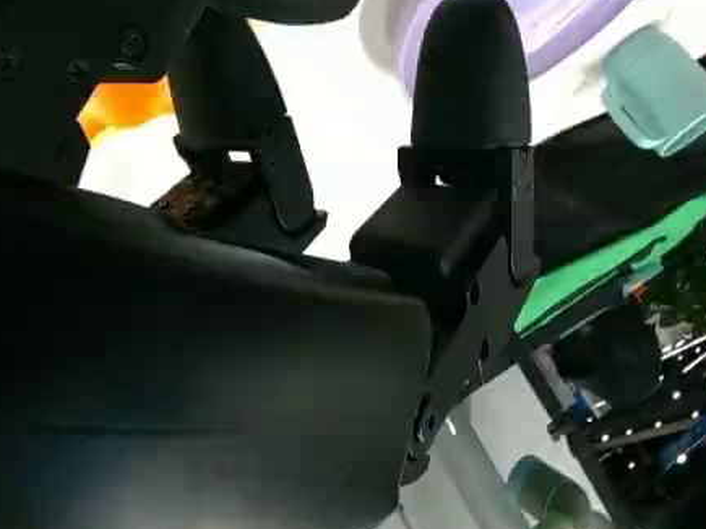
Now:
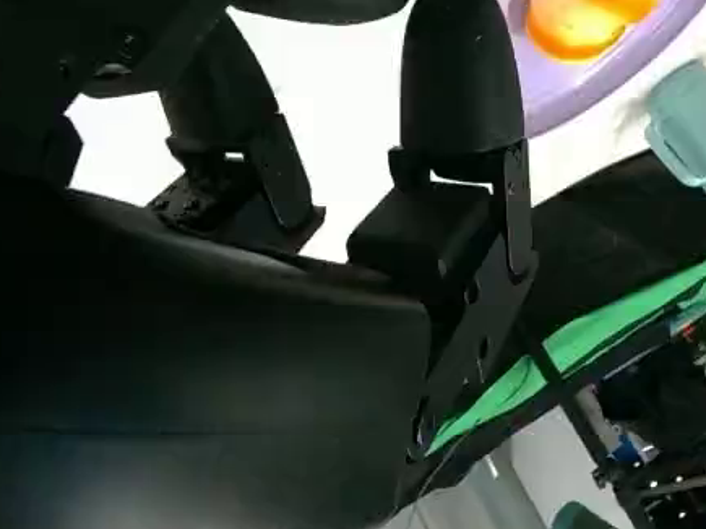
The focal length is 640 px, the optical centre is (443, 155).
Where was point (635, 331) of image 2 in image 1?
[589, 292]
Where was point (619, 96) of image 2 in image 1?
[576, 60]
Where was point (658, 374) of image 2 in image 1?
[610, 333]
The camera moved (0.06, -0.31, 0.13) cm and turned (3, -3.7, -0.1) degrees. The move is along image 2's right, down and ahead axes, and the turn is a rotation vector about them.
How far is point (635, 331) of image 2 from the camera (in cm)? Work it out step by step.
Match in image 1: (589, 292)
Lens distortion: small
With the camera's turn undone = (589, 292) rotated by (-3, 3.7, 0.1) degrees = (635, 330)
Shift in y = 330 - 331 = -1 px, too small to triangulate
Depth: about 126.4 cm
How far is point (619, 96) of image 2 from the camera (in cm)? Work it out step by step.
Match in image 1: (576, 60)
Lens distortion: small
With the camera's turn undone = (576, 60) rotated by (-3, 3.7, 0.1) degrees = (619, 93)
Shift in y = 93 - 96 = -3 px, too small to triangulate
Depth: about 51.3 cm
